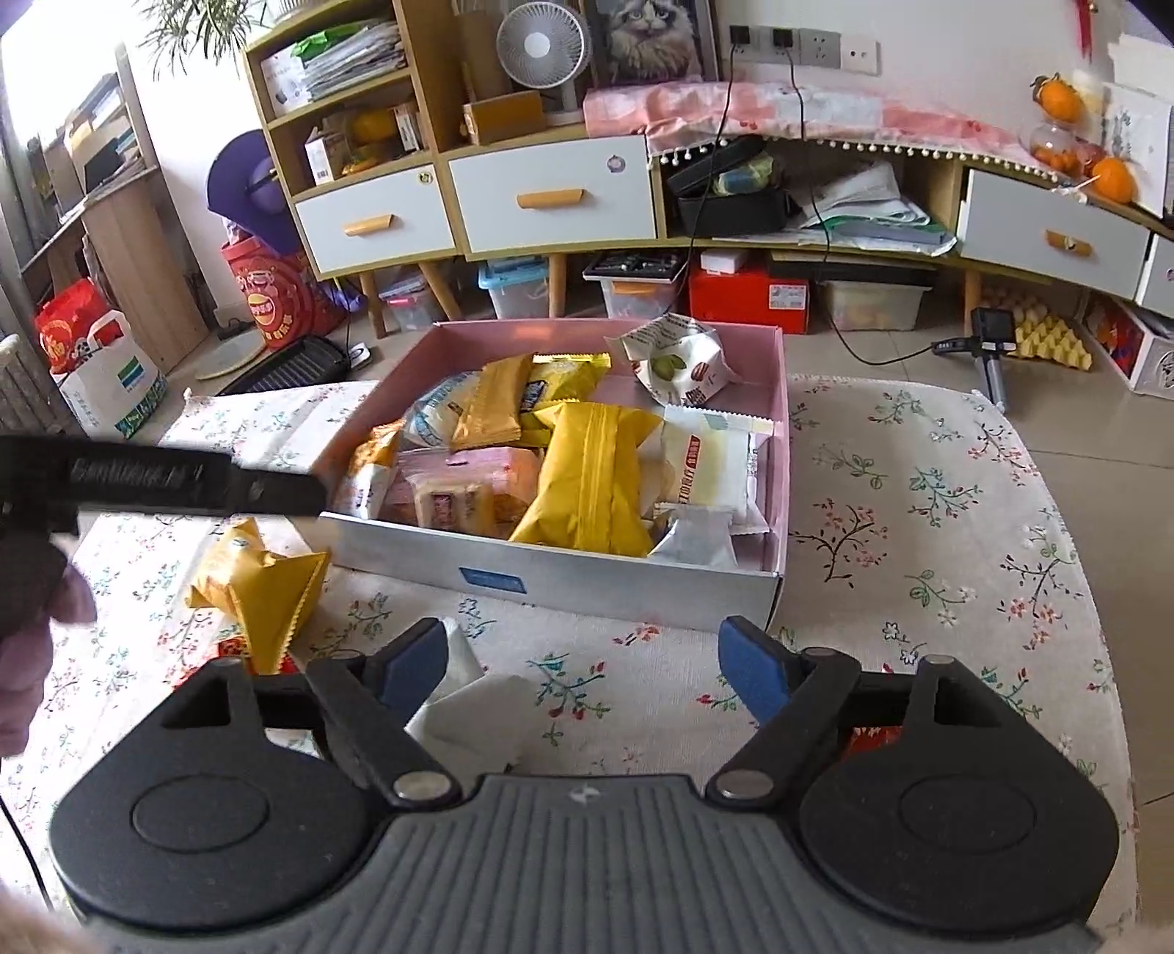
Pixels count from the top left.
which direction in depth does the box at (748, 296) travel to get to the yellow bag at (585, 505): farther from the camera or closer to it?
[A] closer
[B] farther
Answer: A
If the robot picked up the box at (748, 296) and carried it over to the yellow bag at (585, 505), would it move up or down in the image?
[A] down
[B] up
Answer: A
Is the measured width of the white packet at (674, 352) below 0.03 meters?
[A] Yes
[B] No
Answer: B
